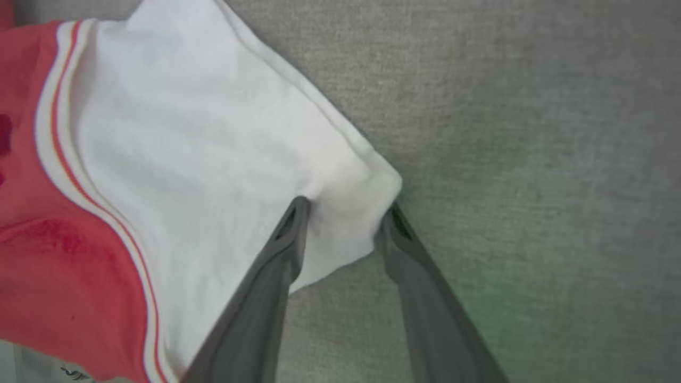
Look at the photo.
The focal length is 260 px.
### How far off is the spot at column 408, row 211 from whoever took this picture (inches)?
Roughly 3.6 in

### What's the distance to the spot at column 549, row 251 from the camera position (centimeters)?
Roughly 8.4 cm

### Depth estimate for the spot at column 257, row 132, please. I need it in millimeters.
Roughly 103 mm

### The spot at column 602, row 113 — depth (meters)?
Roughly 0.075 m

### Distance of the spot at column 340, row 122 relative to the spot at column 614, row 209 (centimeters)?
Roughly 9.2 cm

